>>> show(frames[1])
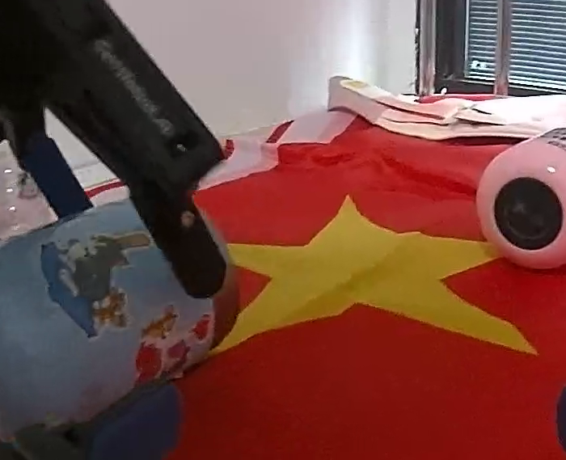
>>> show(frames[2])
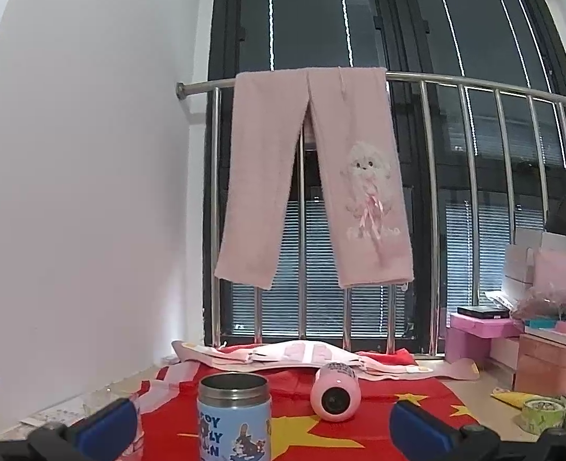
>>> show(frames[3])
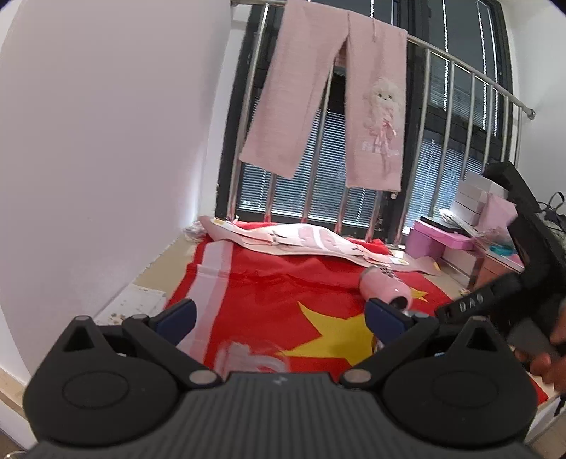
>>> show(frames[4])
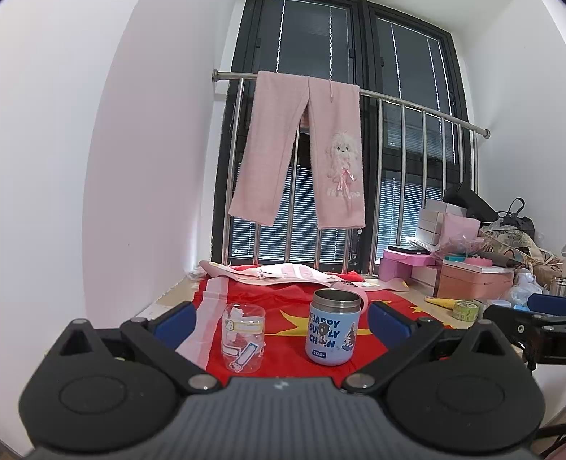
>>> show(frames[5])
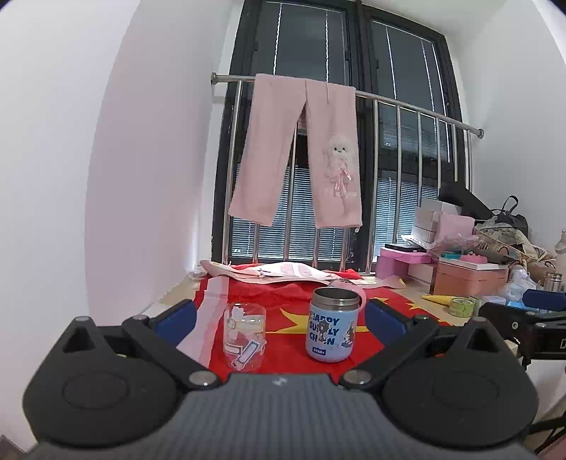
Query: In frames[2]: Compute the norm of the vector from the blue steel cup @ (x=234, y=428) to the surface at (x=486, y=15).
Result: 68.2 inches.
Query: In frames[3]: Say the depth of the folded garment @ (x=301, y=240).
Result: 31.3 inches.
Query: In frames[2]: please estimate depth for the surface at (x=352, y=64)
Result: 52.4 inches.
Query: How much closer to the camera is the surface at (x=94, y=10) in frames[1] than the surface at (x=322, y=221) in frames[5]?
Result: 35.5 inches.
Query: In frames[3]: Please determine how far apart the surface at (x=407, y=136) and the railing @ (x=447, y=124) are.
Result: 7.7 inches.
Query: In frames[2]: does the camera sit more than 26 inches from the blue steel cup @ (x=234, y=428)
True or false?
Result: False.
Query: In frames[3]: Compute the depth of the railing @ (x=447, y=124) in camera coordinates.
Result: 33.4 inches.
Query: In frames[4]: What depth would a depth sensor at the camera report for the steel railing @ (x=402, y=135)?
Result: 46.5 inches.
